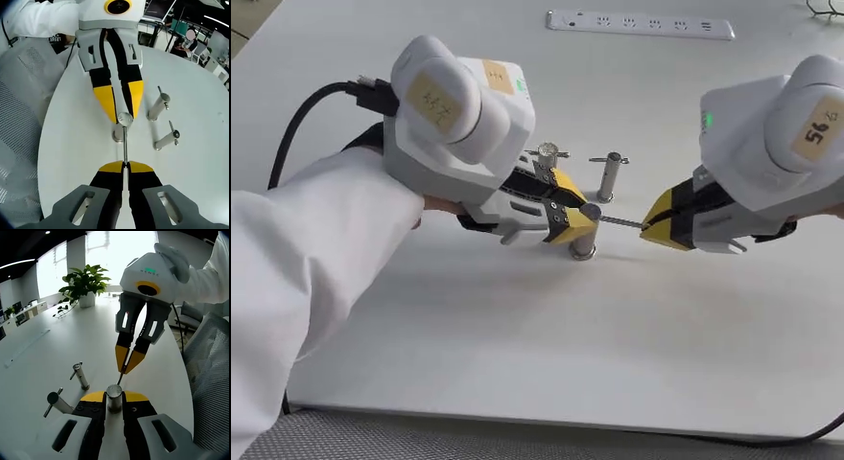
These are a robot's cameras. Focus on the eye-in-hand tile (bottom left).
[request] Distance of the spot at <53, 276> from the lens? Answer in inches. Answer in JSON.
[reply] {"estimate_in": 89.8}
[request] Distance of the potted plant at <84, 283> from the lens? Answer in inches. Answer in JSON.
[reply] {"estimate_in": 24.2}
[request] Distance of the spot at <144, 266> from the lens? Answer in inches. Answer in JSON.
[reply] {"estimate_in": 2.9}
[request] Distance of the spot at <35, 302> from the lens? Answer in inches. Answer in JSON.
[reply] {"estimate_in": 97.1}
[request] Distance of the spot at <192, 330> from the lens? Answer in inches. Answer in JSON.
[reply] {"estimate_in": 67.9}
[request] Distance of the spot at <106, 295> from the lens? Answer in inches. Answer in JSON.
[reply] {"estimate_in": 50.0}
